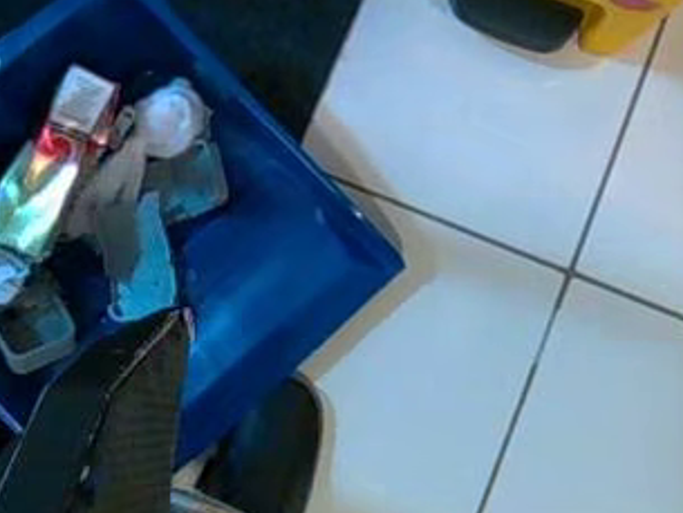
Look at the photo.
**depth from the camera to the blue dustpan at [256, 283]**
67.1 centimeters

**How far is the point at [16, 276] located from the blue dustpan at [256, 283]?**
16.8 centimeters

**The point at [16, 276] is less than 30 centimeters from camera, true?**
No

